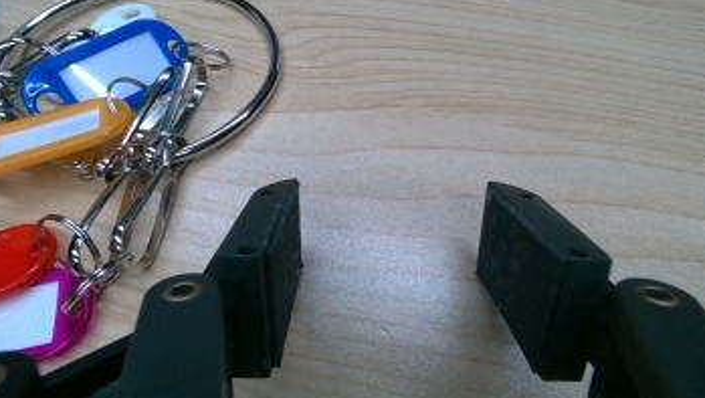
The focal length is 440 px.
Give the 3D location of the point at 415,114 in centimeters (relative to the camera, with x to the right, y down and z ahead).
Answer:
(1.9, -2.6, 13.6)

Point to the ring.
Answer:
(231, 21)

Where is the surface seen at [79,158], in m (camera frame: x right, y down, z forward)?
(-0.073, -0.011, 0.117)

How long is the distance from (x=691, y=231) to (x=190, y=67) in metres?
0.15

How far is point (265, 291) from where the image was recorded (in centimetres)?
7.0

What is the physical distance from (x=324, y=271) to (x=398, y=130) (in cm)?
5.0

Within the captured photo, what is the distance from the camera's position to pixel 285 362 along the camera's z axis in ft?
0.33

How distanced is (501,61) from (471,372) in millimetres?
101

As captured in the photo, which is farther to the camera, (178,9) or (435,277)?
(178,9)

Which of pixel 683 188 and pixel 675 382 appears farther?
pixel 683 188

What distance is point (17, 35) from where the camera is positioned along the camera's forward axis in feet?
0.47

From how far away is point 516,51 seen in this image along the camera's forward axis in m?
0.15

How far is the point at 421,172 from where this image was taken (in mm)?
125

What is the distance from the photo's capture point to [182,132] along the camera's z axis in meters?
0.13

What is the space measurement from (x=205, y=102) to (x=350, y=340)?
85 mm

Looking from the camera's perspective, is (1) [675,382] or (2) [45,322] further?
(2) [45,322]

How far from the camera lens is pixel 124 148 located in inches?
4.61

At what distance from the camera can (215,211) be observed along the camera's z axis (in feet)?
0.39
